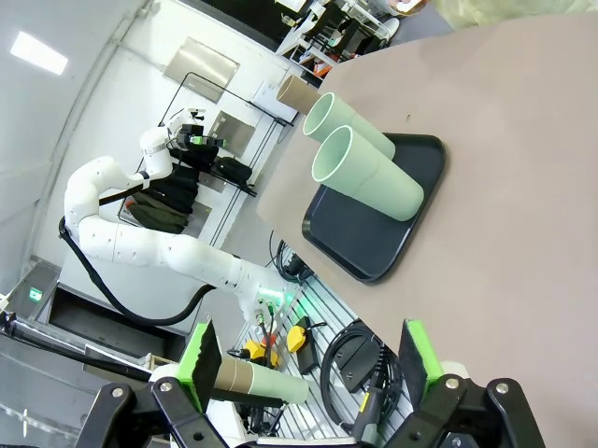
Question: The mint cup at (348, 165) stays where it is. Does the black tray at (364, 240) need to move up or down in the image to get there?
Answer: up

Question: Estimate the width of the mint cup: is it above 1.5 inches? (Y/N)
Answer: Y

